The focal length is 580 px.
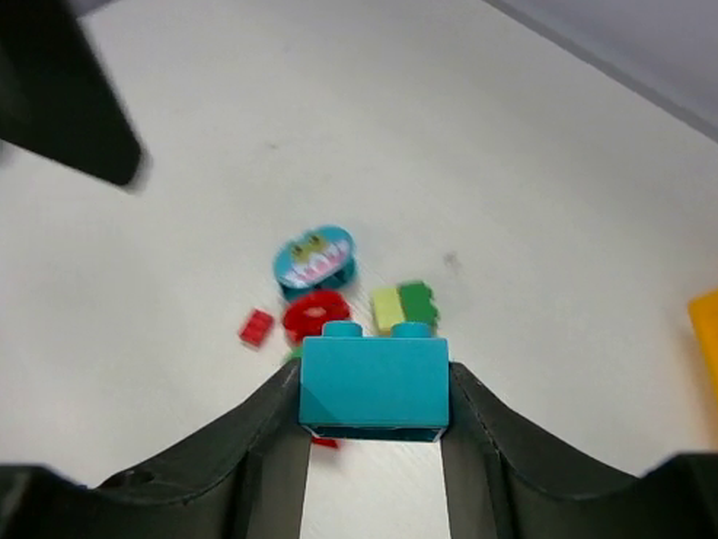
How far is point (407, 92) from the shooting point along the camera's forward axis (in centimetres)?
54.1

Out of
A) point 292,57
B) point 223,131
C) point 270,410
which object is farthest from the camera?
point 292,57

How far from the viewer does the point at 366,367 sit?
0.122 metres

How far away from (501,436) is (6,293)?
0.468m

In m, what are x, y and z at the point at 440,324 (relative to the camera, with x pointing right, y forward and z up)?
(0.060, 0.419, -0.040)

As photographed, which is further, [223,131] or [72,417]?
[223,131]

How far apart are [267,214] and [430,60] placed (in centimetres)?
23.0

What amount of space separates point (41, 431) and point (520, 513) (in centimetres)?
41.6

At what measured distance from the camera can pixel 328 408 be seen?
0.390 ft

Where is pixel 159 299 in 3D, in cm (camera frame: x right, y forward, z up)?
(-15.2, 44.2, -2.3)

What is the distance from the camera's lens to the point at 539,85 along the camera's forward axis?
1.767 feet

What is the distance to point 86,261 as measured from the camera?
0.463 meters

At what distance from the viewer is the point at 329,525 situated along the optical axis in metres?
0.353

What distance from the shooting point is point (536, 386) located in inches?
15.40

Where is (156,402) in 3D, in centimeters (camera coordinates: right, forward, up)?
(-14.1, 39.9, -9.3)

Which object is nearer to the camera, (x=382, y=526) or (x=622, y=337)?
(x=382, y=526)

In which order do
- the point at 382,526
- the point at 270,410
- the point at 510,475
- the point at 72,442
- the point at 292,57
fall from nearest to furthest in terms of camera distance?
1. the point at 510,475
2. the point at 270,410
3. the point at 382,526
4. the point at 72,442
5. the point at 292,57

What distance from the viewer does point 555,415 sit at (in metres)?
0.380

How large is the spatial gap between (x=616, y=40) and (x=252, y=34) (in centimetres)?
36.1

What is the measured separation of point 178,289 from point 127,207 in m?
0.097

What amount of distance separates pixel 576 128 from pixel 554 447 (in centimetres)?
47.8

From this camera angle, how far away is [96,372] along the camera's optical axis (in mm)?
413

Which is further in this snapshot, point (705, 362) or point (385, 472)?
point (705, 362)
